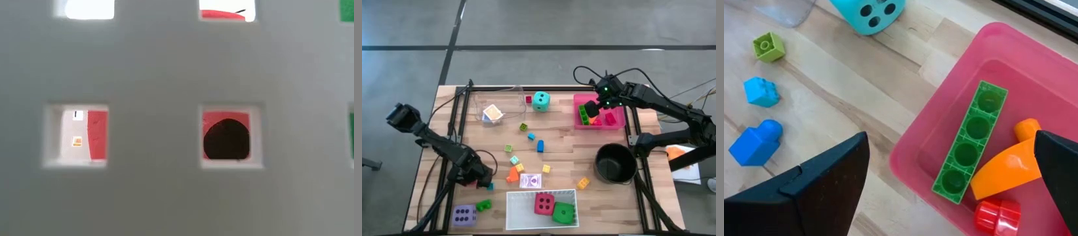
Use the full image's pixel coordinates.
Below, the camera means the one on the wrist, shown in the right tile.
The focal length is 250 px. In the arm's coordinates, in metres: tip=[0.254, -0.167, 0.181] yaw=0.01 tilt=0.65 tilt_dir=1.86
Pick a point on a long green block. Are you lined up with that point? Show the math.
Long green block: at (970, 139)
Going straight down, the gripper lands at: (975, 159)
Error right in the picture ≈ -0.004 m
Error up in the picture ≈ 0.021 m
Picture right, in the arm's axes = (cos(yaw), sin(yaw)) = (cos(0.01), sin(0.01)) = (1.000, 0.010)
Picture up, in the arm's axes = (-sin(yaw), cos(yaw)) = (-0.010, 1.000)
Move = error right × picture right + error up × picture up = -0.004 × (1.000, 0.010) + 0.021 × (-0.010, 1.000) = (-0.004, 0.021) m
Goal = tip + move = (0.254, -0.167) + (-0.004, 0.021) = (0.250, -0.146) m
Length of the move = √((-0.004)² + 0.021²) = 0.021 m
Lined up (within 0.02 m)? 0.021 ≥ 0.02, so no
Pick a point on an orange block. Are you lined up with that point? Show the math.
Orange block: at (1008, 170)
Going straight down, the gripper lands at: (975, 159)
Error right in the picture ≈ 0.032 m
Error up in the picture ≈ -0.010 m
Picture right, in the arm's axes = (cos(yaw), sin(yaw)) = (cos(0.01), sin(0.01)) = (1.000, 0.010)
Picture up, in the arm's axes = (-sin(yaw), cos(yaw)) = (-0.010, 1.000)
Move = error right × picture right + error up × picture up = 0.032 × (1.000, 0.010) + (-0.010) × (-0.010, 1.000) = (0.032, -0.010) m
Goal = tip + move = (0.254, -0.167) + (0.032, -0.010) = (0.286, -0.177) m
Length of the move = √(0.032² + (-0.010)²) = 0.034 m
Lined up (within 0.02 m)? 0.034 ≥ 0.02, so no
